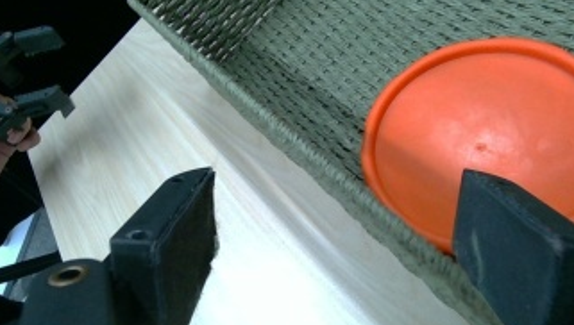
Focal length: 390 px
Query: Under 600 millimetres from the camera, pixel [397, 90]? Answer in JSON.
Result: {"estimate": true}
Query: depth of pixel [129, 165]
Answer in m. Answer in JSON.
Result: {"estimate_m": 0.439}
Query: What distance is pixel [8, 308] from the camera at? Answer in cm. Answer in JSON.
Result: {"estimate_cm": 57.0}
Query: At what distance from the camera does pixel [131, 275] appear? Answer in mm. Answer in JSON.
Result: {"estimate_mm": 69}
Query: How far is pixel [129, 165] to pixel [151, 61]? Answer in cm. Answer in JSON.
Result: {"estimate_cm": 15.3}
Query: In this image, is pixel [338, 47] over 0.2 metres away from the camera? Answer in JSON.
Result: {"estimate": true}
